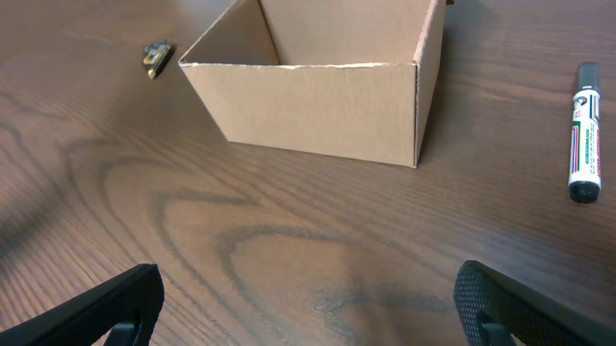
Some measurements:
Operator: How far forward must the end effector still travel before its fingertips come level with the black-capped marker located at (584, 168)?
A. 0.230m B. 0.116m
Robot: B
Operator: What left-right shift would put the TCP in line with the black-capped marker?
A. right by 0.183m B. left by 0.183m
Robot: A
